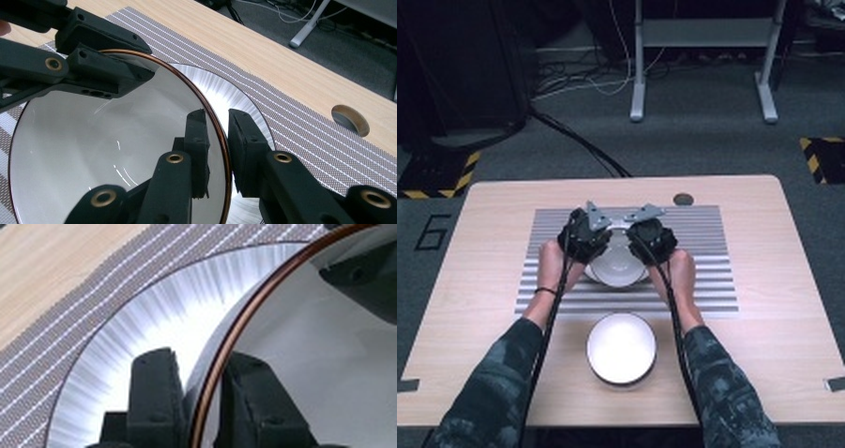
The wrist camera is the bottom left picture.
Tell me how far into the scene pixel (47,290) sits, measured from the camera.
Around 285 mm.
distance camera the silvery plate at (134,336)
Approximately 220 mm.
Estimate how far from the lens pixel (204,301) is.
About 227 mm from the camera.
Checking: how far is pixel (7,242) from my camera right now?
Roughly 324 mm from the viewpoint.
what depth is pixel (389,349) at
Around 128 mm.
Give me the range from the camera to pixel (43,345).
Roughly 258 mm from the viewpoint.
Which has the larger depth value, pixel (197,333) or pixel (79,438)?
Pixel (197,333) is deeper.
